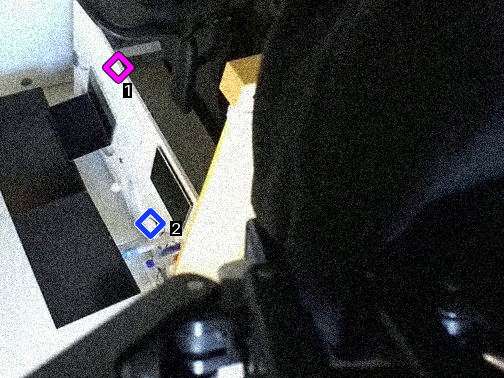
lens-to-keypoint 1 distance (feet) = 6.3
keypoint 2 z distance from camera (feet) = 6.8
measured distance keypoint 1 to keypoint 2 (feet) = 2.1
